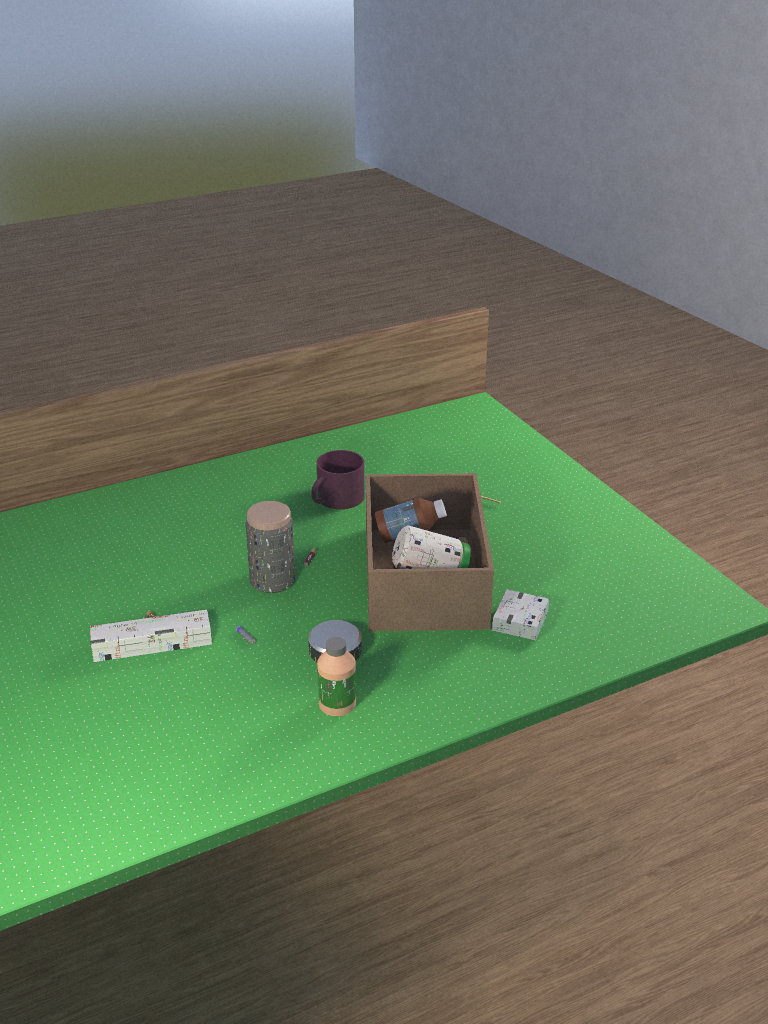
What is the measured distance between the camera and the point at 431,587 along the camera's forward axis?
1883mm

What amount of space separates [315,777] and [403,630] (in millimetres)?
353

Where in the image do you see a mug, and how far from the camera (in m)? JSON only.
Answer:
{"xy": [339, 480], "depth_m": 2.203}

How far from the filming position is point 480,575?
6.144 feet

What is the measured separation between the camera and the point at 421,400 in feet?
8.543

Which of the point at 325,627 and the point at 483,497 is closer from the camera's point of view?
the point at 325,627

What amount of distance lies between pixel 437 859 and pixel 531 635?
2.799 ft

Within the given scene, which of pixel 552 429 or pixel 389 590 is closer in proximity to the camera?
pixel 389 590

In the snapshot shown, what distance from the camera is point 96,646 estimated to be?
6.055 feet

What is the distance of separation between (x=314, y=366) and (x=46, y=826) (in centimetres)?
115.8

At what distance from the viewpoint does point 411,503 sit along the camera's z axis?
199.2 cm

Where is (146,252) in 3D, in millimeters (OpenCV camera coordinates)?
(-1137, -1242, 5620)

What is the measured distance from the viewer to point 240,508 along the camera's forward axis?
2.240 m

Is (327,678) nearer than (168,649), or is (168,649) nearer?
(327,678)

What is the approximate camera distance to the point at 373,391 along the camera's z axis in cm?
252.9

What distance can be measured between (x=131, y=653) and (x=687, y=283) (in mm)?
3740

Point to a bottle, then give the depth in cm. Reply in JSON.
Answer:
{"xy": [408, 516], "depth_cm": 198.2}

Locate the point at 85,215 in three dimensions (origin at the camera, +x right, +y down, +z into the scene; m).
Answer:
(-1.542, -1.532, 6.065)

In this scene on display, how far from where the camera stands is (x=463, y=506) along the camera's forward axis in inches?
84.61
